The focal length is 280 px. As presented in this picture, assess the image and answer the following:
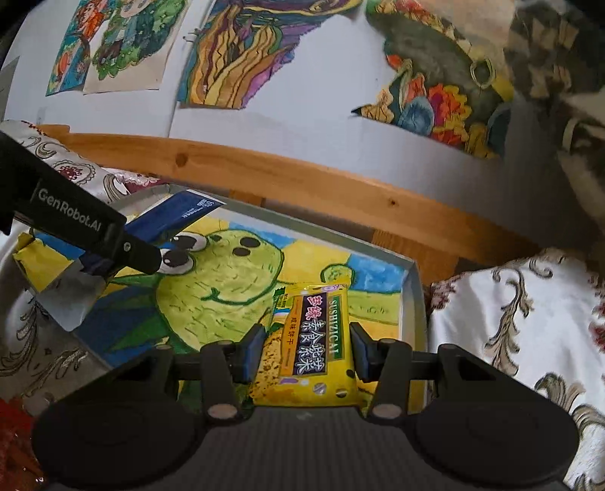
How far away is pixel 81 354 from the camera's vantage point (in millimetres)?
150

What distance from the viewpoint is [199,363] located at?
8.1 centimetres

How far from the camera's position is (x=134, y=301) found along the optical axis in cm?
20.3

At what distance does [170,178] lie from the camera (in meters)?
0.35

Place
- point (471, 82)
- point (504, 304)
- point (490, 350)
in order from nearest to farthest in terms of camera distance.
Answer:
point (490, 350) < point (504, 304) < point (471, 82)

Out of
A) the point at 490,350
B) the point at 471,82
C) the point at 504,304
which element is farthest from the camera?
the point at 471,82

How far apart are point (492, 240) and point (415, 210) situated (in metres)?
0.12

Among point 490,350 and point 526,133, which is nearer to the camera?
point 490,350

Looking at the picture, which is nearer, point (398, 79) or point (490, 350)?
point (490, 350)

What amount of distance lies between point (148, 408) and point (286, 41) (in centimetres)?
46.1

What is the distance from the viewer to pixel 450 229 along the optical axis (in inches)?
12.10

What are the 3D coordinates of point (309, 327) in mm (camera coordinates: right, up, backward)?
(2, -30, -128)

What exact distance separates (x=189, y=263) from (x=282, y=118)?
0.816 ft

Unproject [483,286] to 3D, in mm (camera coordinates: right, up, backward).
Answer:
(176, -24, -236)

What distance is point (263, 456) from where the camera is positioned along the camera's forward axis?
1.67 inches

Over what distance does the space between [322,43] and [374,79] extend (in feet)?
0.32

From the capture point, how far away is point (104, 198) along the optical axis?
26.6 centimetres

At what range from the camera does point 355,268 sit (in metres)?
0.30

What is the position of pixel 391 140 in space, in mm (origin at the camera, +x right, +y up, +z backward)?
(121, 170, -353)

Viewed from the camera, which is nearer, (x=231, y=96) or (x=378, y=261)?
(x=378, y=261)

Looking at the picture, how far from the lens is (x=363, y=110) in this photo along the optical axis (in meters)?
0.35

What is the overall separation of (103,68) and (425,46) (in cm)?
62.7

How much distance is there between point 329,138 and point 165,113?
288mm
